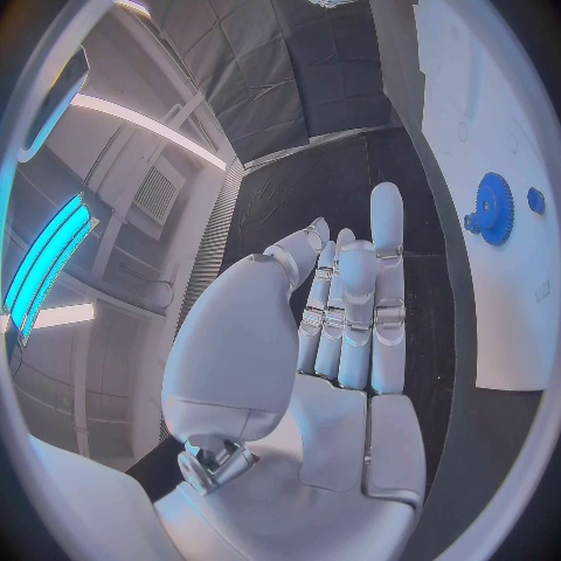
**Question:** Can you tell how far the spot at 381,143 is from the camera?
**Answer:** 75.1 centimeters

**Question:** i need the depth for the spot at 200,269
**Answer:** 129.8 centimeters

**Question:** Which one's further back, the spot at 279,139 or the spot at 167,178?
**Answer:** the spot at 167,178

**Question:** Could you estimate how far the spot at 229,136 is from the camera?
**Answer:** 101.3 centimeters

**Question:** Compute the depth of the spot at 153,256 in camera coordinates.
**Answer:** 159.1 centimeters

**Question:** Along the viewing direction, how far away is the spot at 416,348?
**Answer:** 47.6 centimeters

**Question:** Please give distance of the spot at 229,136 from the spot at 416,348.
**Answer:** 158.1 centimeters

